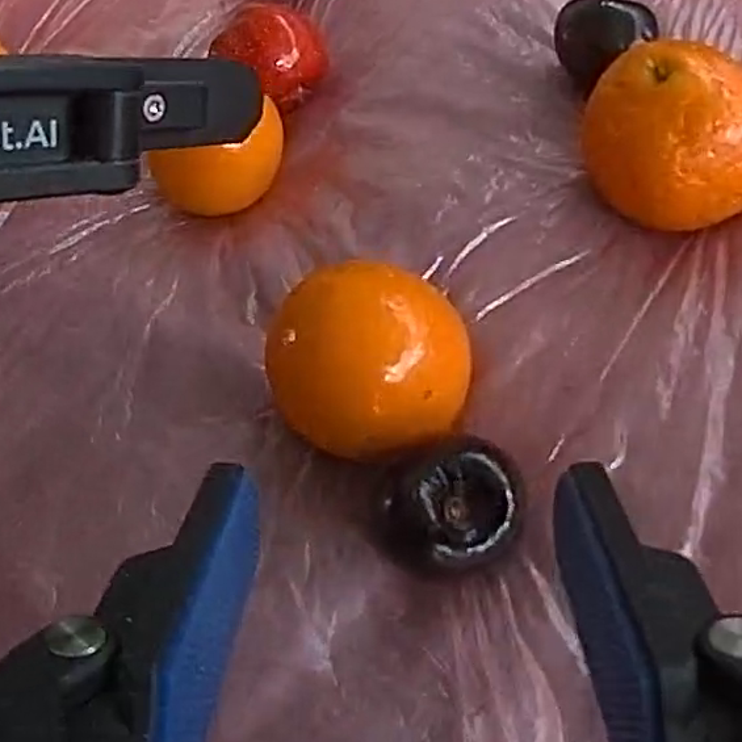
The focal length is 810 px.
Operator: How wide do my fingers need to spread to hold the dark plum near x=453, y=510? Tell me briefly.
Robot: Looks like 24 millimetres.
Operator: Depth reading at the dark plum near x=453, y=510? Tell me briefly.
Robot: Somewhere near 135 millimetres.
Operator: Please compute the straight-line distance between the dark plum near x=453, y=510 and the orange near x=368, y=359. Tell me briefly.
Robot: About 31 millimetres.
